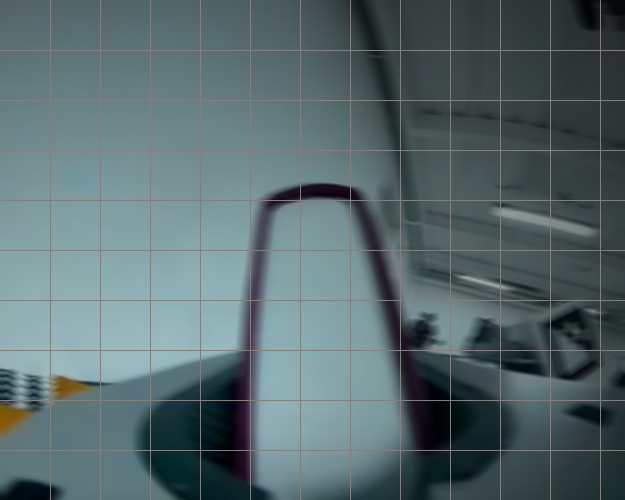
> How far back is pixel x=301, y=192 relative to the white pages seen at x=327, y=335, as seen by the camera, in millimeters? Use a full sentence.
The extra depth of pixel x=301, y=192 over the white pages seen at x=327, y=335 is 33 mm.
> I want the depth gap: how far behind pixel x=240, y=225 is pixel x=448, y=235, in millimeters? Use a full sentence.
The front-to-back separation from pixel x=240, y=225 back to pixel x=448, y=235 is 2933 mm.
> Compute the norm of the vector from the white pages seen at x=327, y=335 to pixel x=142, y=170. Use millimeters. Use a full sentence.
A string stretched from the white pages seen at x=327, y=335 to pixel x=142, y=170 would measure 641 mm.
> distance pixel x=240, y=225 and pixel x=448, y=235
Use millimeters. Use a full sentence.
The real-world distance between pixel x=240, y=225 and pixel x=448, y=235 is approximately 4000 mm.
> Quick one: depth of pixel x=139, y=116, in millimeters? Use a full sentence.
Pixel x=139, y=116 sits 434 mm from the camera.
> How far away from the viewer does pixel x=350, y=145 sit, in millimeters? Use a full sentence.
Looking through the camera, pixel x=350, y=145 is about 1323 mm away.
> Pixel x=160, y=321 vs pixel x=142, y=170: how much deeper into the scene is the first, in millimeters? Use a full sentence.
Along the depth axis, pixel x=160, y=321 lies beyond pixel x=142, y=170 by 124 mm.
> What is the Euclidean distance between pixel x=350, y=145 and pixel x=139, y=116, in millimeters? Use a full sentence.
The distance separating pixel x=350, y=145 and pixel x=139, y=116 is roughly 1157 mm.
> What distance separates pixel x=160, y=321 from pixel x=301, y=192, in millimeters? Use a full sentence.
The 3D distance between pixel x=160, y=321 and pixel x=301, y=192 comes to 722 mm.
